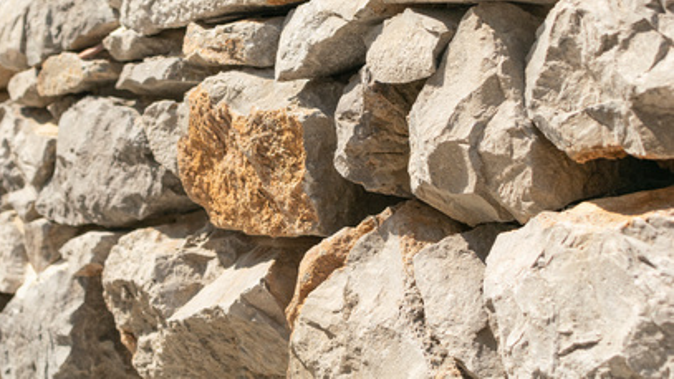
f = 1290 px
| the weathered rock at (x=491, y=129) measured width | 0.8 feet |
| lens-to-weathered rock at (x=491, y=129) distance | 4.6 feet |
